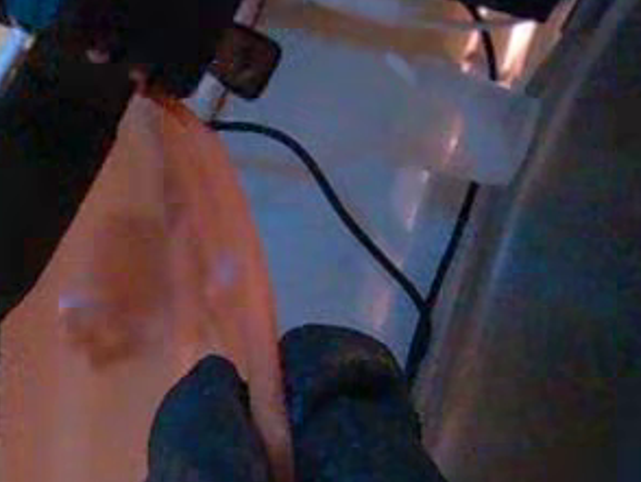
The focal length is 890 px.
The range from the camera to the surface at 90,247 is 16.4 centimeters.
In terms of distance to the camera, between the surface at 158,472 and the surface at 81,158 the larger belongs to the surface at 81,158.
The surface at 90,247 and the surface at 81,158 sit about 1.7 centimeters from each other.
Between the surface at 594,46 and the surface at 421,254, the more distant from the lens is the surface at 421,254.
